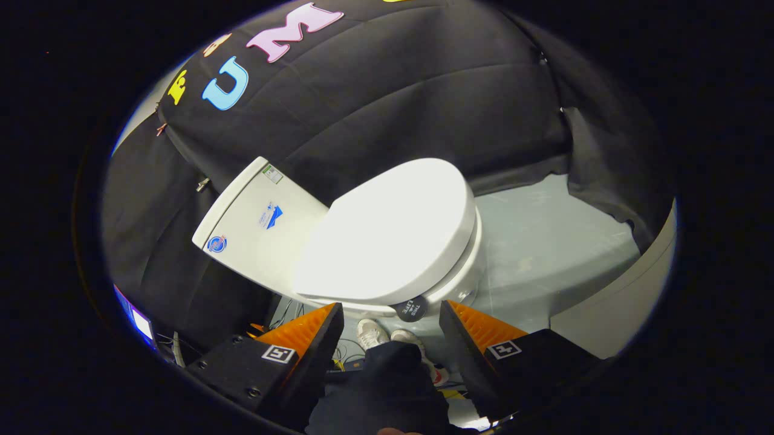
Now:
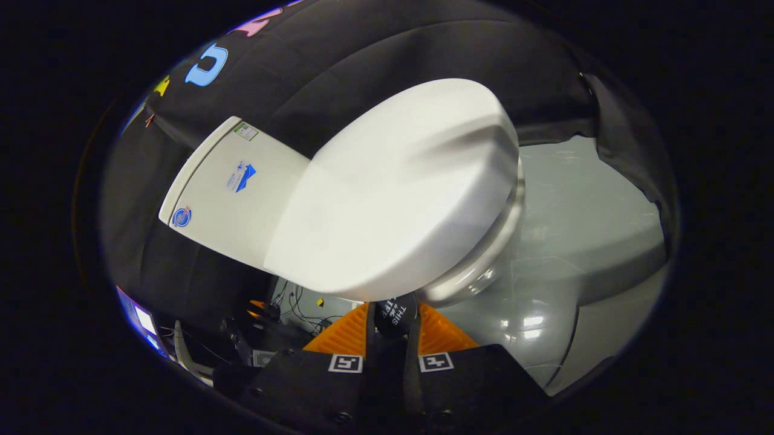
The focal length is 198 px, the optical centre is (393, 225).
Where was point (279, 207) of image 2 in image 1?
[303, 243]
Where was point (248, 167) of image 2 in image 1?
[276, 208]
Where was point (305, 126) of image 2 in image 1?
[317, 172]
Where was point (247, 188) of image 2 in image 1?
[276, 226]
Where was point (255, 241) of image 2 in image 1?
[282, 270]
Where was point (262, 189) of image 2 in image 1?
[289, 229]
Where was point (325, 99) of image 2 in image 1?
[336, 149]
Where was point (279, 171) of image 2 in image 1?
[303, 215]
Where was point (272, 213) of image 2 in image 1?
[297, 248]
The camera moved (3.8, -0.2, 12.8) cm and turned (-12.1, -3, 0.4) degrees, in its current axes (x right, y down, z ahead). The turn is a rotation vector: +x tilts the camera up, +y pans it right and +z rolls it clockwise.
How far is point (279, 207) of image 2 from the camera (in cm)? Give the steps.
Same point in image 1: (303, 243)
Lens distortion: too large to triangulate
Depth: about 41.5 cm
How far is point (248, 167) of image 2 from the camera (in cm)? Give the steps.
Same point in image 1: (276, 208)
Lens distortion: too large to triangulate
Depth: about 35.6 cm
